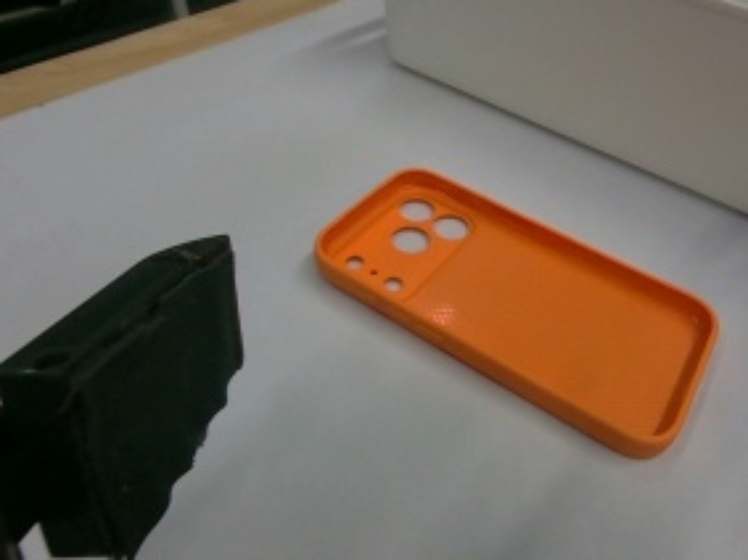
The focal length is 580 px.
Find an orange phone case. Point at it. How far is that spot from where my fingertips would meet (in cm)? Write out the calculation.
Where the fingertips would meet: pixel (498, 281), depth ≈ 11.4 cm
Orange phone case: pixel (590, 336), depth ≈ 22.1 cm
Ahead = object depth − fingertip depth = 22.1 − 11.4 = 10.7 cm
Right of the fingertips ≈ 4.5 cm
Down from the fingertips ≈ 2.8 cm
Straight-line distance = √(ahead² + right² + down²) = √(10.7² + 4.5² + 2.8²) = 11.9 cm
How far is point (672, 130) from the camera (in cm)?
27.5
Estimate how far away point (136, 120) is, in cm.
31.3
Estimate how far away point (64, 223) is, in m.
0.252
